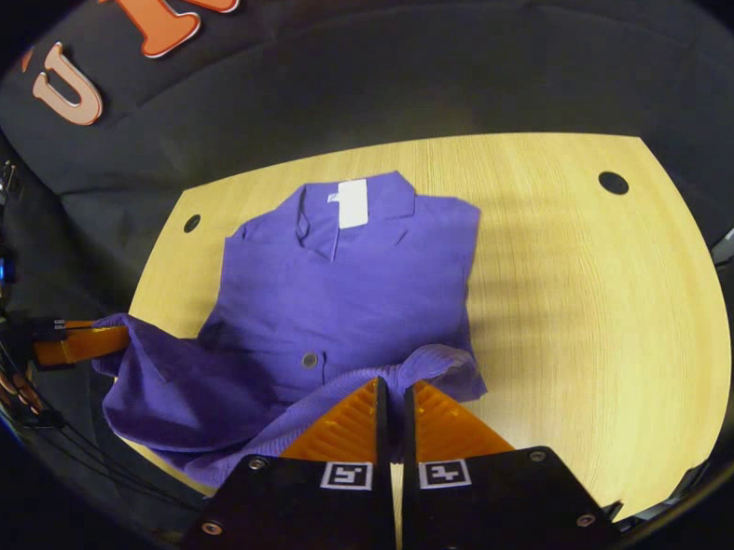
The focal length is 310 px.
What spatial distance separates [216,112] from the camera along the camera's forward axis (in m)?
0.39

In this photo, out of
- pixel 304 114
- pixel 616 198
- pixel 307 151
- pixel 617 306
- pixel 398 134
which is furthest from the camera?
pixel 307 151

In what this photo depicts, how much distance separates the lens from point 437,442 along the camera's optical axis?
89mm

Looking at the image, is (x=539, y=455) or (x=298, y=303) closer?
(x=539, y=455)

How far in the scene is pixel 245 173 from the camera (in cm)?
60.6

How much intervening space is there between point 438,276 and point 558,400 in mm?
219

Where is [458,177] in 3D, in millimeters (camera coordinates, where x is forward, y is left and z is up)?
(431, -142, 172)

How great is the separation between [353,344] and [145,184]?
695 mm

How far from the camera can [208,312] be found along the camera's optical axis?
1.461 ft

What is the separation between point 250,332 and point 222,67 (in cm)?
42.9

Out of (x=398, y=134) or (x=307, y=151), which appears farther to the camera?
(x=307, y=151)

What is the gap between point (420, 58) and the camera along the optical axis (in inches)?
11.35

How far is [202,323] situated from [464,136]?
1.905ft

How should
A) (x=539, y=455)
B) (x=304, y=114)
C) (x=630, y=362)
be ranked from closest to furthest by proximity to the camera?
(x=539, y=455), (x=630, y=362), (x=304, y=114)

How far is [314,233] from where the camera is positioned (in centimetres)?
44.5

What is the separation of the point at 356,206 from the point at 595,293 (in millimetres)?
362

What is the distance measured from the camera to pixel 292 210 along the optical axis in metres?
0.47

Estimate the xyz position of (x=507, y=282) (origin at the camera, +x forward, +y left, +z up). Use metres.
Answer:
(0.333, -0.169, -0.012)

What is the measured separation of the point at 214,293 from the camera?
0.46 metres

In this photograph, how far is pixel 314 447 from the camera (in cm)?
8.9

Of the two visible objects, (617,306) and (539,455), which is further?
(617,306)

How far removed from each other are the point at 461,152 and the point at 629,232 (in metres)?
0.31

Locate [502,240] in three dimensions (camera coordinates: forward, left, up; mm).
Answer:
(360, -175, 49)
